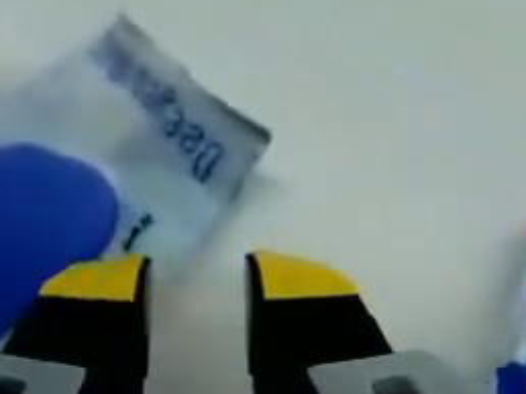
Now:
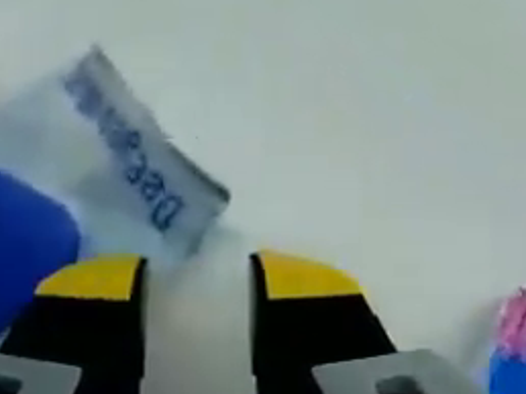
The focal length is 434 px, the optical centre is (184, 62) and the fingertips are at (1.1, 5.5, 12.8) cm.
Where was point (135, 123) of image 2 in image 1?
[169, 80]
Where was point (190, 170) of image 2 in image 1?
[229, 115]
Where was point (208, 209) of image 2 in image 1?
[249, 153]
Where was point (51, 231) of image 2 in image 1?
[89, 199]
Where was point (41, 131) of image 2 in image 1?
[71, 103]
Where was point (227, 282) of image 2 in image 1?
[263, 231]
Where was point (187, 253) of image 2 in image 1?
[229, 199]
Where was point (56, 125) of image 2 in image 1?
[85, 95]
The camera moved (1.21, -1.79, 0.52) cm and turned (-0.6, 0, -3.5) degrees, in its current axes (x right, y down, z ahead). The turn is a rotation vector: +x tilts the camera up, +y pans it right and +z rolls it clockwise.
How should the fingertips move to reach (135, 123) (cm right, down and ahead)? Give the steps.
Match in image 1: (169, 80)
Lens distortion: small
With the camera's turn undone = (169, 80) rotated by (0.6, 0, 3.5) degrees = (168, 75)
Disparity in y = 75 − 123 = -48 px
Pixels from centre = 75 − 62 = 13 px
Depth = (focal length × move down − pixels from centre × move ahead) ÷ disparity = (434 × (-1.79) − 13 × 0.52) ÷ (-48) = (-776.86 − 6.76) ÷ (-48) = -783.62 ÷ (-48) = 16.3 cm
Right of the camera = (x − centre x) × depth ÷ focal length = (135 − 184) × 16.3 ÷ 434 = -1.8 cm
Down from the camera = (y − centre y) × depth ÷ focal length = (123 − 62) × 16.3 ÷ 434 = 2.3 cm
Offset = (right, down, depth) − fingertips = (-1.8, 2.3, 16.3) − (1.1, 5.5, 12.8) = (-2.9, -3.2, 3.5) cm
Would the fingertips close on that exact spot? no
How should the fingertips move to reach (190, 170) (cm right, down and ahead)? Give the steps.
Match in image 1: (229, 115)
Lens distortion: small
With the camera's turn undone = (229, 115) rotated by (0.6, 0, 3.5) degrees = (226, 113)
Disparity in y = 113 − 170 = -57 px
Pixels from centre = 113 − 62 = 51 px
Depth = (focal length × move down − pixels from centre × move ahead) ÷ disparity = (434 × (-1.79) − 51 × 0.52) ÷ (-57) = (-776.86 − 26.52) ÷ (-57) = -803.38 ÷ (-57) = 14.1 cm
Right of the camera = (x − centre x) × depth ÷ focal length = (190 − 184) × 14.1 ÷ 434 = 0.2 cm
Down from the camera = (y − centre y) × depth ÷ focal length = (170 − 62) × 14.1 ÷ 434 = 3.5 cm
Offset = (right, down, depth) − fingertips = (0.2, 3.5, 14.1) − (1.1, 5.5, 12.8) = (-0.9, -2.0, 1.3) cm
Would the fingertips close on that exact spot? no
